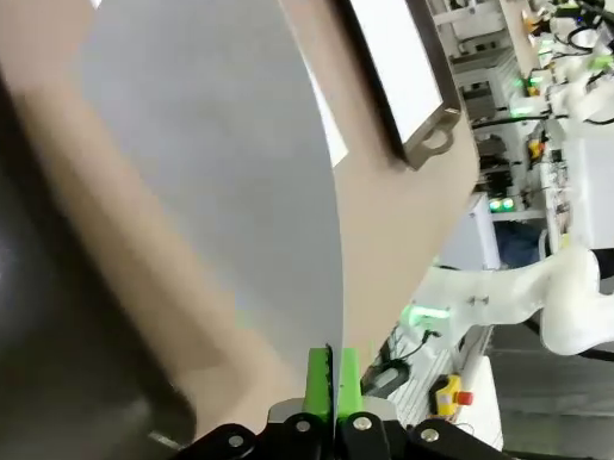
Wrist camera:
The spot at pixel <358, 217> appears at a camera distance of 52.4 centimeters.
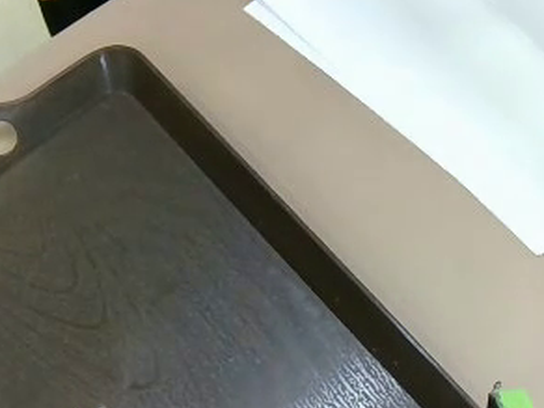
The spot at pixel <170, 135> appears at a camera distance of 45.9 centimeters.
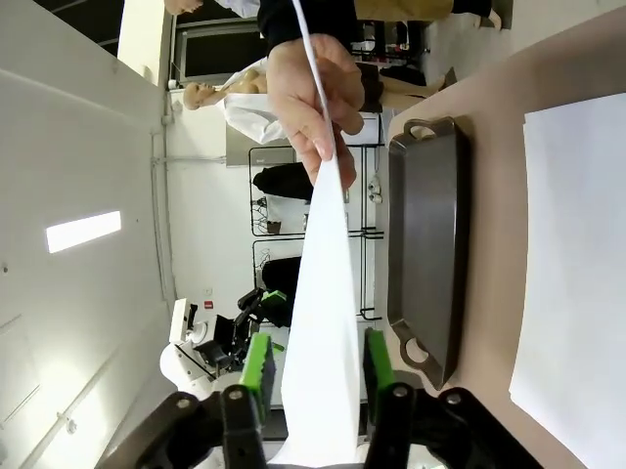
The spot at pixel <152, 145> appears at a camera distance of 367.0 centimeters.
